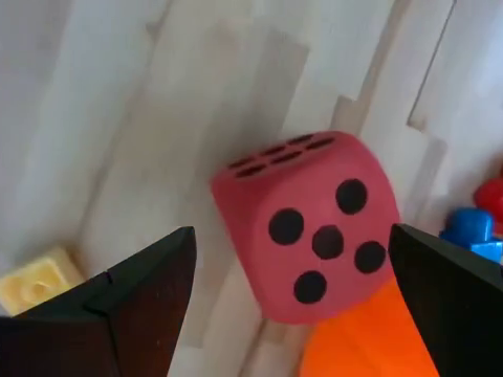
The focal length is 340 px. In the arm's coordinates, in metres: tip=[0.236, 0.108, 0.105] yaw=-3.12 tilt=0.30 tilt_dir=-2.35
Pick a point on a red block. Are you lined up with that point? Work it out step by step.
Red block: at (306, 202)
Spot straight below the gripper: (273, 217)
Gap right in the image ≈ 0.015 m
Gap up in the image ≈ 0.006 m
Image right, in the arm's axes = (cos(yaw), sin(yaw)) = (cos(-3.12), sin(-3.12)) = (-1.000, -0.022)
Image up, in the arm's axes = (-sin(yaw), cos(yaw)) = (0.022, -1.000)
Move = gap right · image right + gap up · image up = 0.015 · (-1.000, -0.022) + 0.006 · (0.022, -1.000) = (-0.015, -0.006) m
New position = tip + move = (0.236, 0.108) + (-0.015, -0.006) = (0.221, 0.102) m
Length of the move = √((-0.015)² + (-0.006)²) = 0.016 m
Lined up (within 0.02 m)? 0.016 < 0.02, so yes
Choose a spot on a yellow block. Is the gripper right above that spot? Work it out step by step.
Yellow block: at (47, 276)
Spot straight below the gripper: (273, 217)
Gap right in the image ≈ -0.111 m
Gap up in the image ≈ -0.041 m
Image right, in the arm's axes = (cos(yaw), sin(yaw)) = (cos(-3.12), sin(-3.12)) = (-1.000, -0.022)
Image up, in the arm's axes = (-sin(yaw), cos(yaw)) = (0.022, -1.000)
Move = gap right · image right + gap up · image up = -0.111 · (-1.000, -0.022) + (-0.041) · (0.022, -1.000) = (0.110, 0.043) m
New position = tip + move = (0.236, 0.108) + (0.110, 0.043) = (0.346, 0.151) m
Length of the move = √(0.110² + 0.043²) = 0.118 m
Lined up (within 0.02 m)? 0.118 ≥ 0.02, so no
